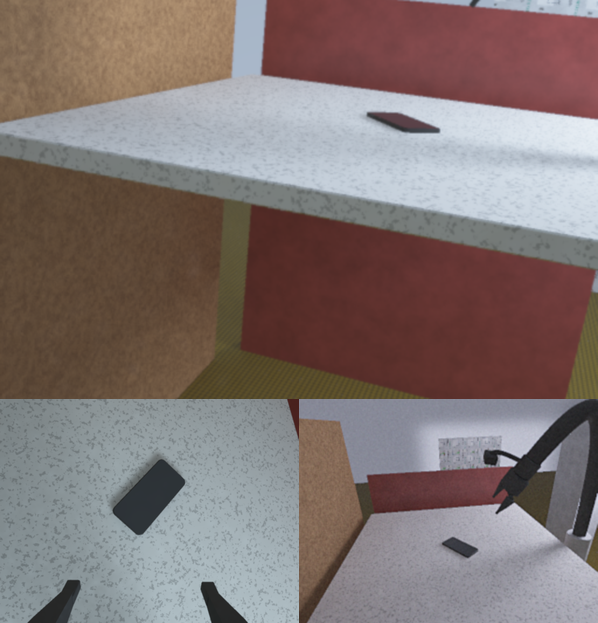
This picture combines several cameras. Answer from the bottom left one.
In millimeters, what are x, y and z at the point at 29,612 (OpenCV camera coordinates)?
(-183, 156, 300)

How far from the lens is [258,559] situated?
419 millimetres

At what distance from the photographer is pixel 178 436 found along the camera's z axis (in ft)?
1.369

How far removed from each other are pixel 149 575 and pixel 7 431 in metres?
0.348

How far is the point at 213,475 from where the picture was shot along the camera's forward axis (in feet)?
1.392

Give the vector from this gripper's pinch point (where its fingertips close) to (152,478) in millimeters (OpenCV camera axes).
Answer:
(12, -115, 237)

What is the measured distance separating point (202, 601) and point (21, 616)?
11.88 inches

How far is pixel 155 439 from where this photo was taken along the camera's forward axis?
1.320ft

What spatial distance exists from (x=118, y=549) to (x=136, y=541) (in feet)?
0.112

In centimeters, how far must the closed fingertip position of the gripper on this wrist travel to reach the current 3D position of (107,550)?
21.4

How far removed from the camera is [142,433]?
397 mm

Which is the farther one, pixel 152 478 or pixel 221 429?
pixel 221 429

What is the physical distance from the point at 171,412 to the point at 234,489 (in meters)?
0.217

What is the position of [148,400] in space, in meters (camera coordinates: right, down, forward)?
(-0.002, -0.232, 0.413)

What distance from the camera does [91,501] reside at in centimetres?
35.0

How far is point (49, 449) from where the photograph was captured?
34.6 cm

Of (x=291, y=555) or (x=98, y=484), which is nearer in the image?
(x=98, y=484)

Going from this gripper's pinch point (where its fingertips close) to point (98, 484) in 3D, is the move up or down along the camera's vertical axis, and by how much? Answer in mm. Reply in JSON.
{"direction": "up", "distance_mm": 100}

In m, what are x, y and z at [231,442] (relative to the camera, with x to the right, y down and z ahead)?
(0.186, -0.157, 0.450)

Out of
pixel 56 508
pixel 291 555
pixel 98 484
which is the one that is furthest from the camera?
pixel 291 555

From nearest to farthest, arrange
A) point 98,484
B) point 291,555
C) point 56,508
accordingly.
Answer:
1. point 56,508
2. point 98,484
3. point 291,555

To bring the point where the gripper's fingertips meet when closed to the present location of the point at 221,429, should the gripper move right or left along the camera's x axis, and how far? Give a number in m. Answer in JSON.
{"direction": "right", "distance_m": 0.170}

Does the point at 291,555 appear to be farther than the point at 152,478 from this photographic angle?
Yes

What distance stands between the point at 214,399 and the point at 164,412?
0.442 ft

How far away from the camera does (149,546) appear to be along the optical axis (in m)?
0.363

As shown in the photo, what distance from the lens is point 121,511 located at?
35.3 centimetres

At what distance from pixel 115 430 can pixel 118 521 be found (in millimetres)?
178
